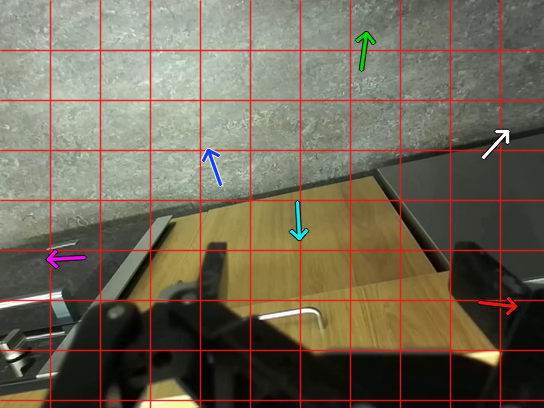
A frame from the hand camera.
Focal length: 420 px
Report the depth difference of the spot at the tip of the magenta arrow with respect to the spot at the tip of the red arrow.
35.1 inches.
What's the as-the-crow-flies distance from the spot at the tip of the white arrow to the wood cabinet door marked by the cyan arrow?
28.2 inches.
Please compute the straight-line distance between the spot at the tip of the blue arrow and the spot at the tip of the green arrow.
21.0 inches.
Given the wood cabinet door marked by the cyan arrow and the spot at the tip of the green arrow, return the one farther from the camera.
The spot at the tip of the green arrow.
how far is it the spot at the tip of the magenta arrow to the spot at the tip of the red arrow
43.1 inches.
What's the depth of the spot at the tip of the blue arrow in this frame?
47.7 inches.
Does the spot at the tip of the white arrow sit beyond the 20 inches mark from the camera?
Yes.
